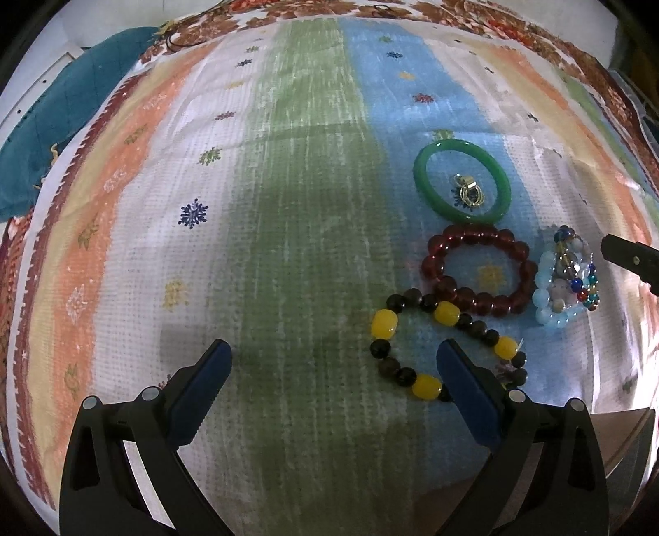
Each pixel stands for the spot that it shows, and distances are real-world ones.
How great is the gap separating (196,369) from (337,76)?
0.901 ft

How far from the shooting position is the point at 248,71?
21.7 centimetres

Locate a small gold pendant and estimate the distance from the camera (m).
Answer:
(470, 191), 0.152 m

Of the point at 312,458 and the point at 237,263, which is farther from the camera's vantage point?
the point at 237,263

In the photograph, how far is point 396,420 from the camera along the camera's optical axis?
10.4 centimetres

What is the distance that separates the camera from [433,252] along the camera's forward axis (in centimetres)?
13.4

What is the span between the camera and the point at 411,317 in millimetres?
125

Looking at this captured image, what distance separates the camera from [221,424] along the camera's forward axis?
101mm

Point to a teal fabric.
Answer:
(54, 123)

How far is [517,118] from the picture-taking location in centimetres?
17.8

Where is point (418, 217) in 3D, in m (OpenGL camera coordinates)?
(0.052, 0.034, -0.147)

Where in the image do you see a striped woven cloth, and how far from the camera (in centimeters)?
(288, 215), 14.9 centimeters

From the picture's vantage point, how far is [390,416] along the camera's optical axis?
0.105 m

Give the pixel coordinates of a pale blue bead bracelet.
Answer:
[547, 297]

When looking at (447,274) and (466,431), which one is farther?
(447,274)

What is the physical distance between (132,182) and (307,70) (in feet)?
0.694

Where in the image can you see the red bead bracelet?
(477, 271)

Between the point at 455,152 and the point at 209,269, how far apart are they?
19.1 cm

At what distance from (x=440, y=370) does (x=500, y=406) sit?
4.5 centimetres

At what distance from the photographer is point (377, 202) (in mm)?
151

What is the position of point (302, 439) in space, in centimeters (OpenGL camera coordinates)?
(-1.5, -7.9, -10.0)

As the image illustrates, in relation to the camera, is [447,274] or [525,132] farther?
[525,132]
